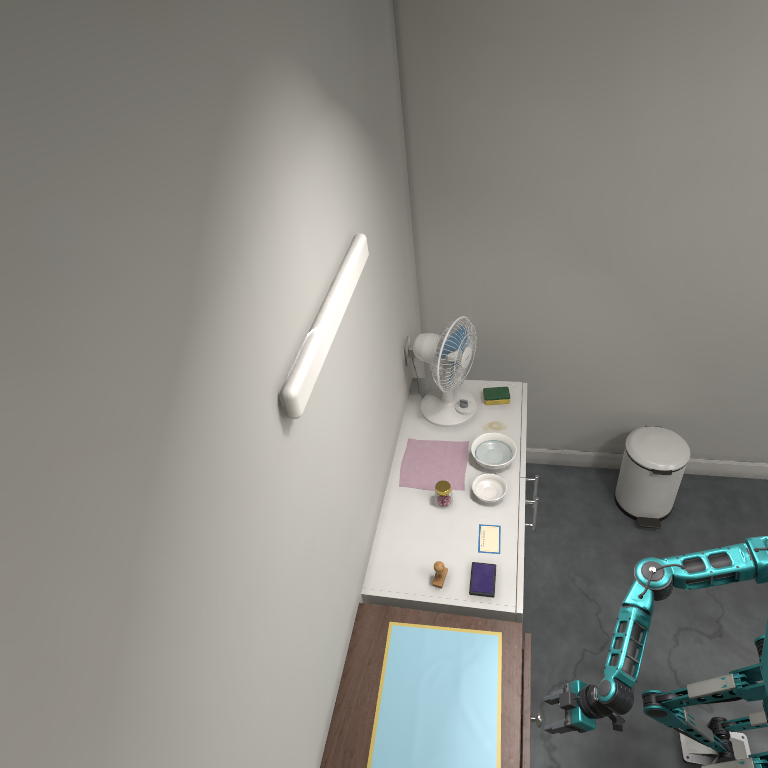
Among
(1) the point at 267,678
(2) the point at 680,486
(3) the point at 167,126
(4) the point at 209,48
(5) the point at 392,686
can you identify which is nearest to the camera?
(3) the point at 167,126

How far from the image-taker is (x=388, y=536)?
1822mm

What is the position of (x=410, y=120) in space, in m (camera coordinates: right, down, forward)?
(0.089, -0.885, 1.990)

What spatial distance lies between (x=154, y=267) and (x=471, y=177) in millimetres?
1628

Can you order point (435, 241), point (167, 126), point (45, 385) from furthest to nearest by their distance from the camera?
point (435, 241), point (167, 126), point (45, 385)

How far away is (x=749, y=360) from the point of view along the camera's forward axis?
2.350 meters

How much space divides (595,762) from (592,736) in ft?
0.257

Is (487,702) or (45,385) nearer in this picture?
(45,385)

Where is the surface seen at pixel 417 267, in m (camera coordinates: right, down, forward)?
(0.133, -0.464, 2.358)

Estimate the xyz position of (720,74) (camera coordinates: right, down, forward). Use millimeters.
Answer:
(987, -908, 1737)

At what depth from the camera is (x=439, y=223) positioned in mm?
2216

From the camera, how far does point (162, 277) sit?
0.688 meters

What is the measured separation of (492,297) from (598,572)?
1228 millimetres

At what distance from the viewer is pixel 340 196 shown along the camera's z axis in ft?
4.420

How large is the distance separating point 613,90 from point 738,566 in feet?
4.597

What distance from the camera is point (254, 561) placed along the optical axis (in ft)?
3.189

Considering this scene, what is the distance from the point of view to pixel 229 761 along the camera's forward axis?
91.3 centimetres

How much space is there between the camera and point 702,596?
2347 millimetres

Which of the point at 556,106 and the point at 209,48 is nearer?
the point at 209,48

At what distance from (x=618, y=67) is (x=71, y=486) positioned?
1.888 m

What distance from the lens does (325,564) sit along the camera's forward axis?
135.3 cm

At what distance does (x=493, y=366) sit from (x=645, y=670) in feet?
4.263

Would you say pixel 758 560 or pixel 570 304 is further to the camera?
pixel 570 304
